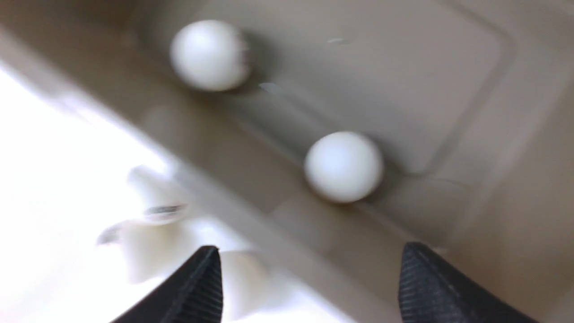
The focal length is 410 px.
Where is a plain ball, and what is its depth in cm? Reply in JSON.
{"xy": [343, 160], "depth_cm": 21.1}
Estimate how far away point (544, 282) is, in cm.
17.1
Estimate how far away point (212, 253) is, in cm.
10.8
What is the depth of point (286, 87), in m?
0.250
